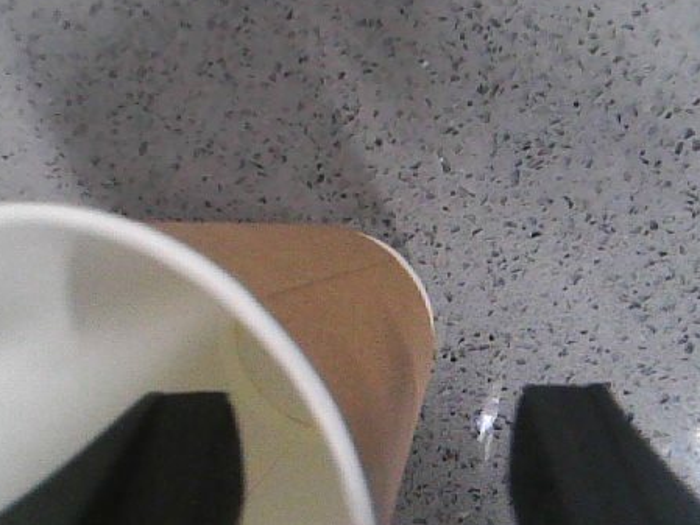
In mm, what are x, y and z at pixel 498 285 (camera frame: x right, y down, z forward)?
(43, 7, 224)

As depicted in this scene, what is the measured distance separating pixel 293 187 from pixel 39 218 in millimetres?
137

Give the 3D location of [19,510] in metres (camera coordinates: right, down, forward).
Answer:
(-0.032, 0.024, 0.076)

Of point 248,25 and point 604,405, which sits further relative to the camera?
point 248,25

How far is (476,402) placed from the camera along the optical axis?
0.753 ft

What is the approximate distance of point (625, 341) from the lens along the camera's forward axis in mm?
216

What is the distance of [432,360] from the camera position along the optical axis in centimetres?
22.9

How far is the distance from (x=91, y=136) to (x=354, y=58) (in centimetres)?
9.3

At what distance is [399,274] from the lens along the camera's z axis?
0.689 ft

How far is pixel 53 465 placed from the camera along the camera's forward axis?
0.508 ft

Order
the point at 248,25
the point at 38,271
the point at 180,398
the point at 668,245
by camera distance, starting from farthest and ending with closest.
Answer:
the point at 248,25, the point at 668,245, the point at 38,271, the point at 180,398

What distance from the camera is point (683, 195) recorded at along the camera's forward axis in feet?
0.682

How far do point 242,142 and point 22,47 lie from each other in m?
0.084

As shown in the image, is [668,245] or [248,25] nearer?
[668,245]

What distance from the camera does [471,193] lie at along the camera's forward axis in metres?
0.223

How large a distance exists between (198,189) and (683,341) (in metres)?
0.152

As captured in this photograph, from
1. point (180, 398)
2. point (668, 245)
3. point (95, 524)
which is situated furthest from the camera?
point (668, 245)

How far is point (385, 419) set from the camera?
0.406 feet

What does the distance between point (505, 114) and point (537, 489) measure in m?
0.145

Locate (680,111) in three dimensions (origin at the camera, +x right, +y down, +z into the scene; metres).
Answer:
(0.089, -0.041, 0.206)

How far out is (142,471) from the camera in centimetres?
8.6

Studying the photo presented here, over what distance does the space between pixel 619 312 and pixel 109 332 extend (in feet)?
0.453

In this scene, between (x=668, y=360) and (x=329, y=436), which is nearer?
(x=329, y=436)
